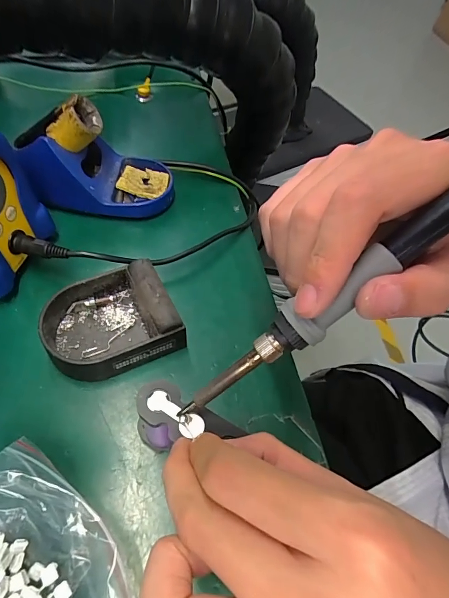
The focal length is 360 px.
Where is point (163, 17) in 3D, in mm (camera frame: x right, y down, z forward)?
(-58, -254, 332)

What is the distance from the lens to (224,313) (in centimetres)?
31.9

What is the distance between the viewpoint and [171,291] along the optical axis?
327 millimetres

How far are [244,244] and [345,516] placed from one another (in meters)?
0.280

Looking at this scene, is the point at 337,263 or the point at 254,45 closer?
the point at 337,263

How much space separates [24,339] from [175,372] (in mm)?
128

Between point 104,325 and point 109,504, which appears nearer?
point 109,504

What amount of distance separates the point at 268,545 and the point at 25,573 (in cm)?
12.3

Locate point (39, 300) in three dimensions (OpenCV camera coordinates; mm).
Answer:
(-162, 2, 297)

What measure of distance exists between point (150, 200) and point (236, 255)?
0.333ft

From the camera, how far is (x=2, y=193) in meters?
0.261

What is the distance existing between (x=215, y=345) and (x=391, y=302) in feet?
0.561

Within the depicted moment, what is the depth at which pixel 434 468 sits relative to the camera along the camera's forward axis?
0.371 metres

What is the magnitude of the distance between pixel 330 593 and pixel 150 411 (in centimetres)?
11.2

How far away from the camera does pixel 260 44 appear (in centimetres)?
40.8

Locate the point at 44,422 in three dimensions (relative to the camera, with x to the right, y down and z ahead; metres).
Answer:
(-0.130, 0.089, 0.242)

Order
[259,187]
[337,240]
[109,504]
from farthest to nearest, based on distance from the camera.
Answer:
1. [259,187]
2. [109,504]
3. [337,240]

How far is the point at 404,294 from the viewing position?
148mm

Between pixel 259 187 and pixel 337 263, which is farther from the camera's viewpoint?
pixel 259 187

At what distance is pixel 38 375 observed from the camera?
0.860ft

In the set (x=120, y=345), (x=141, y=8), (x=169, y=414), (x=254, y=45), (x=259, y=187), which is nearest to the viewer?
(x=169, y=414)

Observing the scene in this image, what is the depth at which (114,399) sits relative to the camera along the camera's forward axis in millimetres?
259

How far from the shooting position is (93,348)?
27.3 cm
